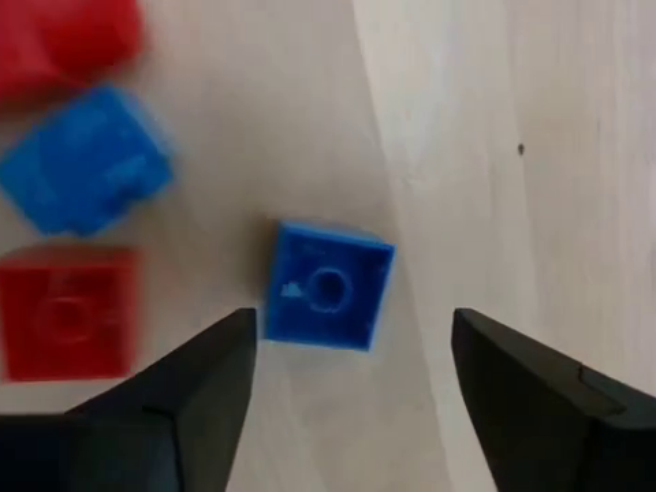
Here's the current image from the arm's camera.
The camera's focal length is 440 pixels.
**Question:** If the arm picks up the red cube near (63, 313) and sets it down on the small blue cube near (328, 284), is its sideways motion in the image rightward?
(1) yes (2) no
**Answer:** 1

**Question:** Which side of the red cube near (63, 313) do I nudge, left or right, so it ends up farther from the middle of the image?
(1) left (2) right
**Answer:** 2

